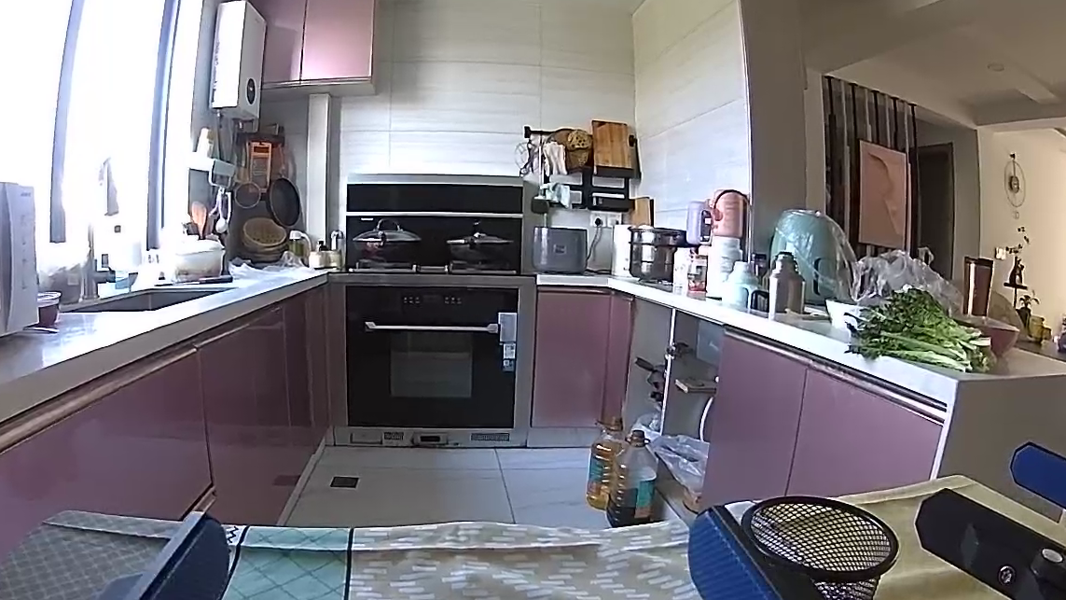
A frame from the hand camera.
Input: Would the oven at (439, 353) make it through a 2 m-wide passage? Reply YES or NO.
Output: YES
